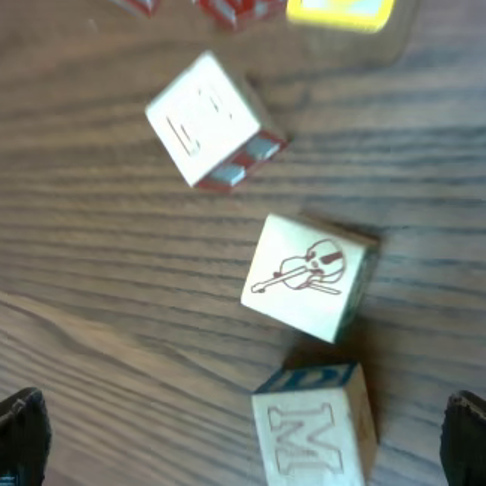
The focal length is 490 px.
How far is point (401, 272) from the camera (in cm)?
15.6
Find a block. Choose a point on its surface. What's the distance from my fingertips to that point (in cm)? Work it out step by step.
Where the fingertips would meet: pixel (241, 417), depth: about 9.5 cm
Block: pixel (317, 431), depth: about 13.7 cm
Forward = object depth - fingertip depth = 13.7 - 9.5 = 4.2 cm
Right of the fingertips: about 2.2 cm
Down from the fingertips: about 2.0 cm
Distance = sqrt(forward^2 + right^2 + down^2) = sqrt(4.2^2 + 2.2^2 + 2.0^2) = 5.1 cm
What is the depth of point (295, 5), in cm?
13.6
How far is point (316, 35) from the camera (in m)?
0.165
